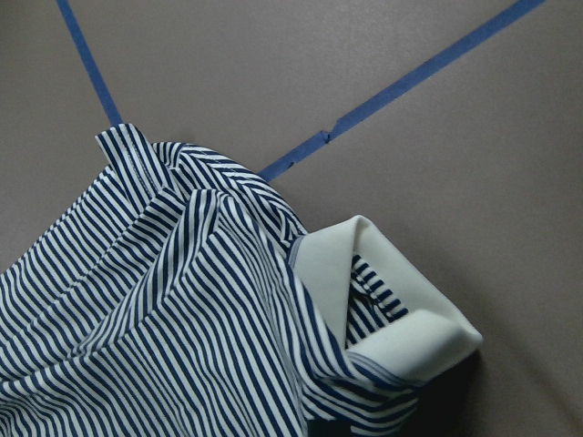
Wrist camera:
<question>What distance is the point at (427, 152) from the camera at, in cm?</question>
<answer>25.1 cm</answer>
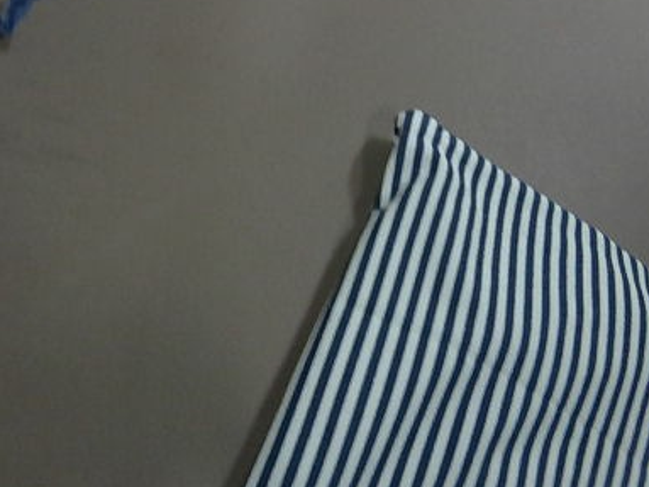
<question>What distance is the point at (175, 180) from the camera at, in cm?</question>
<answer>25.6 cm</answer>
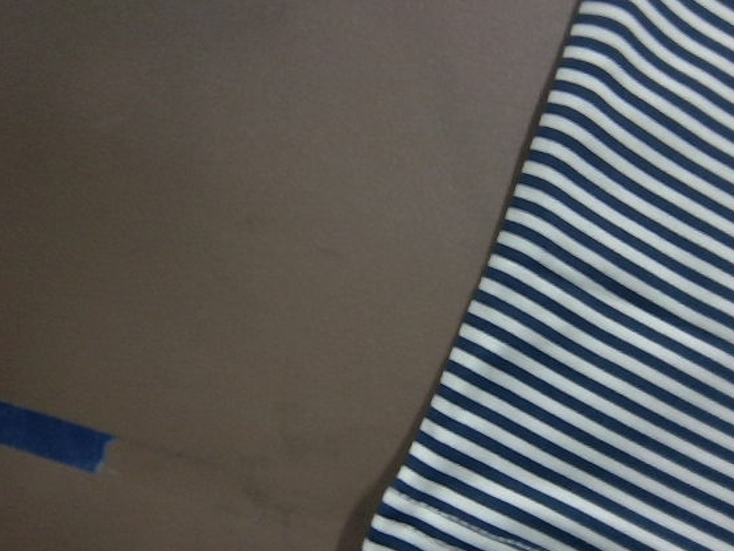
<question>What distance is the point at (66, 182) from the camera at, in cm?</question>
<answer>15.5 cm</answer>
